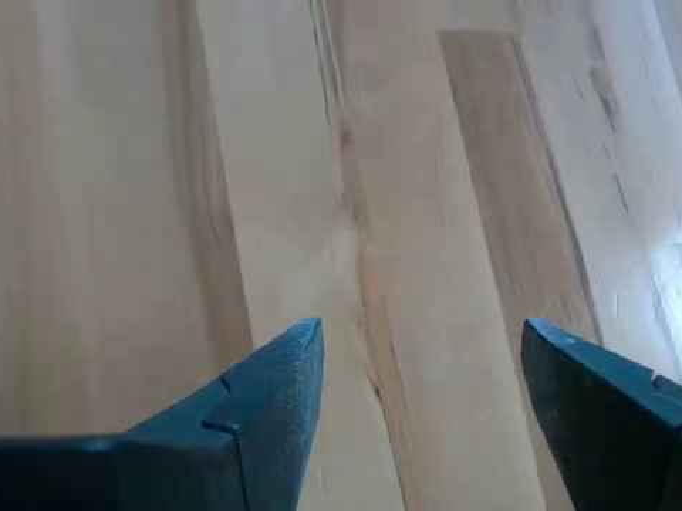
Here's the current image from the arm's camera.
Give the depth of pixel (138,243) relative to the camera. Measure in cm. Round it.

13 centimeters

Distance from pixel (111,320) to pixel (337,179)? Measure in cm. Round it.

8 centimeters

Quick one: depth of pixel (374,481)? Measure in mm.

139 millimeters

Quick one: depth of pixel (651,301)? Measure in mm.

182 millimeters

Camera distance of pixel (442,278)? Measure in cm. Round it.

16 centimeters

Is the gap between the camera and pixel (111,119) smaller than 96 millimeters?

no

